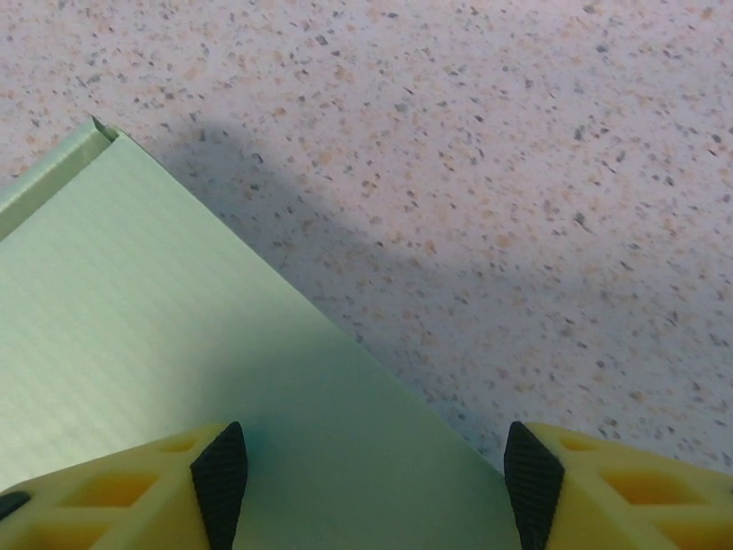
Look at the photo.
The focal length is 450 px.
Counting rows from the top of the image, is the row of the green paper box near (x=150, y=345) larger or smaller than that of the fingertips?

smaller

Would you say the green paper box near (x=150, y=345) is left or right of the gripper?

left

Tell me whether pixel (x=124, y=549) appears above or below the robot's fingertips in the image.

below

